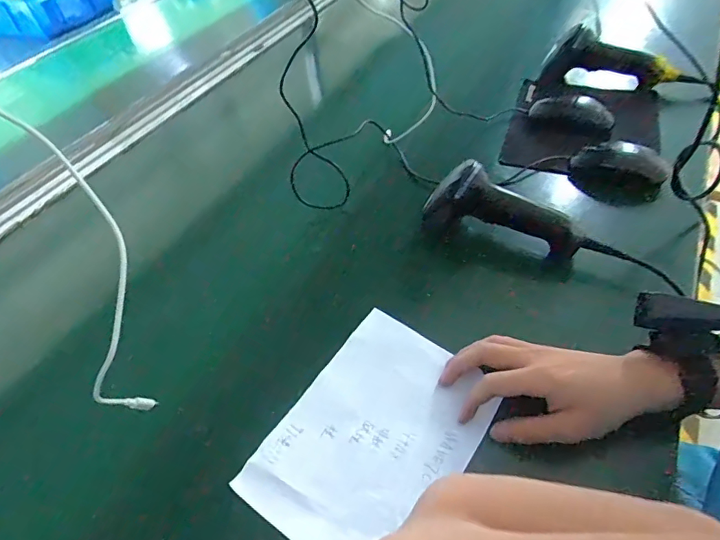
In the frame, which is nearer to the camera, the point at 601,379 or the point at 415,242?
the point at 601,379

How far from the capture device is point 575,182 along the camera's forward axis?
632 millimetres

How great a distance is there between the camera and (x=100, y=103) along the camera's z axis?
1.563 m

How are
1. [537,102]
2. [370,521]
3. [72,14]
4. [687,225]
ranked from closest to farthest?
[370,521] < [687,225] < [537,102] < [72,14]

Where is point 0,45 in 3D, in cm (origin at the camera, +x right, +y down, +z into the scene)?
(-90.2, -56.4, 123.1)

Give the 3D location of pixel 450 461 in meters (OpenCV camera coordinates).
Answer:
(0.073, 0.155, 0.397)

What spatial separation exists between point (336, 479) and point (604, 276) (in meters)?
0.362

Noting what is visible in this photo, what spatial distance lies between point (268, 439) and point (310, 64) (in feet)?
5.516

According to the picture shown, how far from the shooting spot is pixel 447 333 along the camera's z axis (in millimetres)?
684

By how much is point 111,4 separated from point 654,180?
1299mm

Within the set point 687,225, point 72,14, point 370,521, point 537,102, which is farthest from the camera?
point 72,14

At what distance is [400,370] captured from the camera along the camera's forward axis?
1.502 ft

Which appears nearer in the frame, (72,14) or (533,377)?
(533,377)

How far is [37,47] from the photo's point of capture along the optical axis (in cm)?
119.4

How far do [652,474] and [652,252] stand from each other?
0.297m

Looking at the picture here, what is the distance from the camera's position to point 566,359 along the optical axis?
398 mm

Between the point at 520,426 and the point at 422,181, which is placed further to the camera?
the point at 422,181

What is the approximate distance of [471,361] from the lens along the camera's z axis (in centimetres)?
43.1

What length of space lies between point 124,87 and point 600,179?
1461 millimetres

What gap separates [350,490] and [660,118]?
0.713 m

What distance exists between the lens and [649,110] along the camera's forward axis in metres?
0.747

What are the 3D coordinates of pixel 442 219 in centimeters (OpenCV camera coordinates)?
(9.7, -5.9, 57.7)

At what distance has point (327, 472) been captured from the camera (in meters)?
0.398
